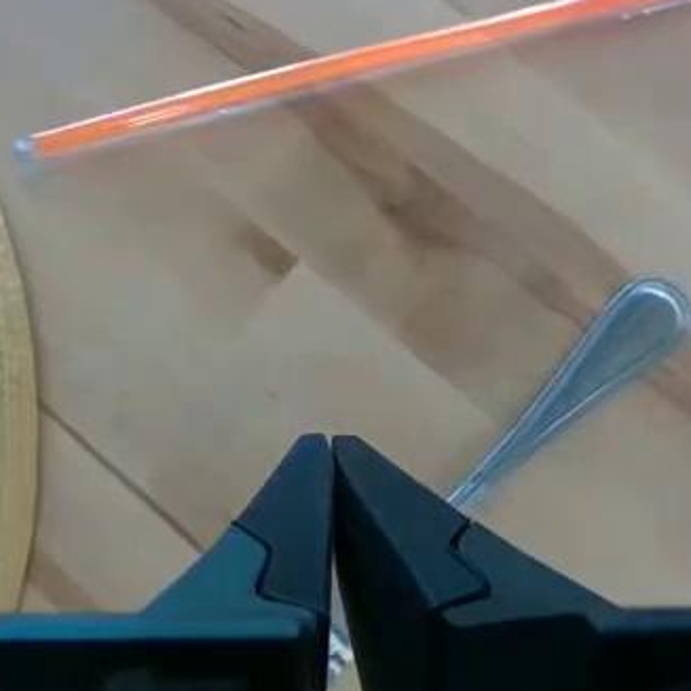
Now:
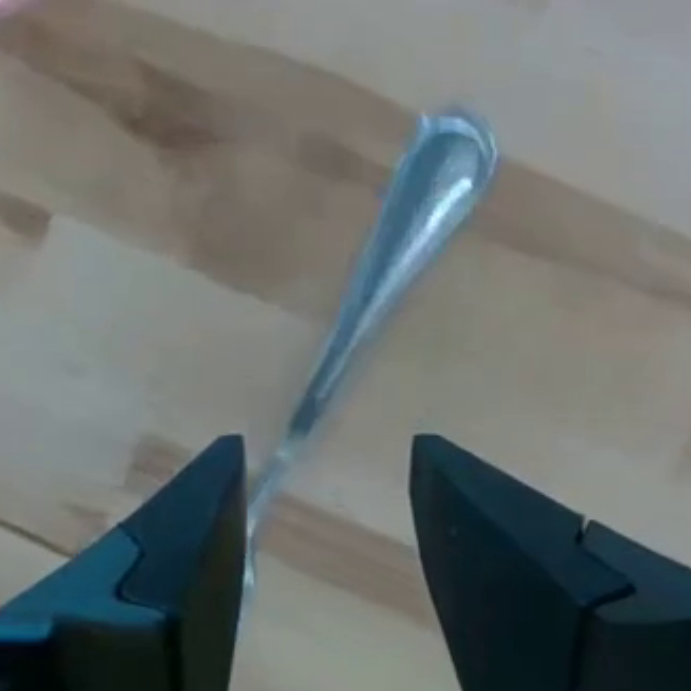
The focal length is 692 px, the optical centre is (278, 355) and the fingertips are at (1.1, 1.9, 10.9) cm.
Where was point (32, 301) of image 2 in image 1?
[254, 327]
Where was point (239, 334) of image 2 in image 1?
[425, 408]
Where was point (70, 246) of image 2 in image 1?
[303, 291]
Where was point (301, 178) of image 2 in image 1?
[517, 296]
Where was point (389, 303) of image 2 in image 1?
[565, 422]
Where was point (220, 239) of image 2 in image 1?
[432, 325]
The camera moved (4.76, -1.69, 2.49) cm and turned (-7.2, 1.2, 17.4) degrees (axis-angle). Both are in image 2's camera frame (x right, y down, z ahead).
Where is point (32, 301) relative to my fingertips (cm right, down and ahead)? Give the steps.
In image 1: (254, 327)
Lens distortion: small
Without the rotation = (254, 327) rotated by (7.2, -1.2, -17.4) degrees = (219, 251)
Disparity in x = 219 - 32 = 187 px
Pixels from centre = 219 - 278 = -59 px
Depth = (focal length × move right - pixels from centre × move ahead) / disparity = (692 × 4.76 - (-59) × 2.49) / 187 = (3293.92 - (-146.91)) / 187 = 3440.83 / 187 = 18.4 cm
Right of the camera = (x - centre x) × depth / focal length = (32 - 278) × 18.4 / 692 = -6.5 cm
Down from the camera = (y - centre y) × depth / focal length = (301 - 355) × 18.4 / 692 = -1.4 cm
Offset = (right, down, depth) - fingertips = (-6.5, -1.4, 18.4) - (1.1, 1.9, 10.9) = (-7.6, -3.3, 7.5) cm
Between the fingers? no
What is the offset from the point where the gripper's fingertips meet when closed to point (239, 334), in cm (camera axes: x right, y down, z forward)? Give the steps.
In image 1: (425, 408)
Lens distortion: small
Without the rotation = (425, 408) rotated by (7.2, -1.2, -17.4) degrees = (406, 278)
Disparity in x = 406 - 239 = 167 px
Pixels from centre = 406 - 278 = 128 px
Depth = (focal length × move right - pixels from centre × move ahead) / disparity = (692 × 4.76 - 128 × 2.49) / 167 = (3293.92 - 318.72) / 167 = 2975.2 / 167 = 17.8 cm
Right of the camera = (x - centre x) × depth / focal length = (239 - 278) × 17.8 / 692 = -1.0 cm
Down from the camera = (y - centre y) × depth / focal length = (334 - 355) × 17.8 / 692 = -0.5 cm
Offset = (right, down, depth) - fingertips = (-1.0, -0.5, 17.8) - (1.1, 1.9, 10.9) = (-2.1, -2.4, 6.9) cm
Between the fingers? no
